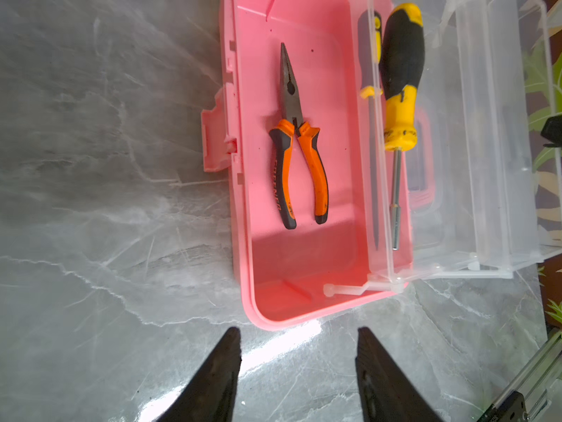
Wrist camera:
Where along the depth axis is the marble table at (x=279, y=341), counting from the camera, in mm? 233
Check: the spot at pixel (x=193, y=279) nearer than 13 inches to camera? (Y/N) Y
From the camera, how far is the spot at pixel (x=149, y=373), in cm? 19.2
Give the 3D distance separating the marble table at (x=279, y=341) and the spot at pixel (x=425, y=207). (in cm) 25.2
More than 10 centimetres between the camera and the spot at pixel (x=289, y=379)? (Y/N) Y
